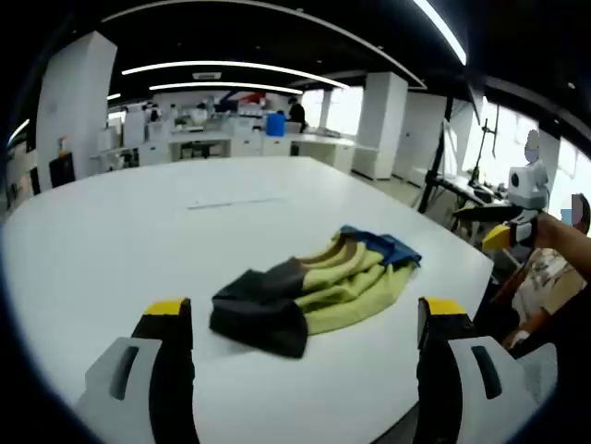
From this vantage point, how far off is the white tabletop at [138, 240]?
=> It's roughly 0.31 m from the lens.
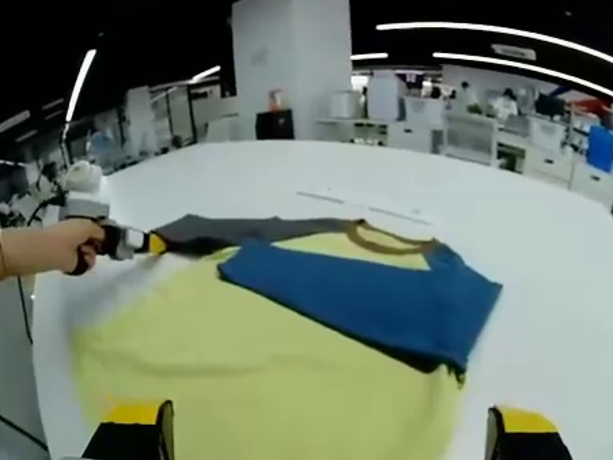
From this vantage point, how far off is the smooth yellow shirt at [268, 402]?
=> It's roughly 0.18 m from the lens.
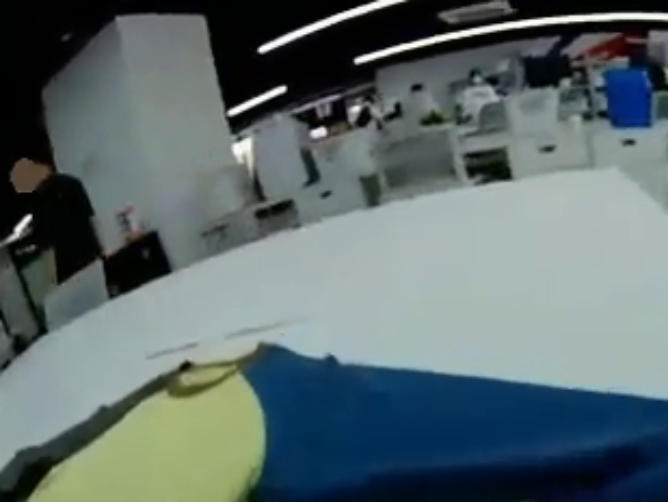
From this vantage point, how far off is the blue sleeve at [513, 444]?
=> It's roughly 0.20 m from the lens.
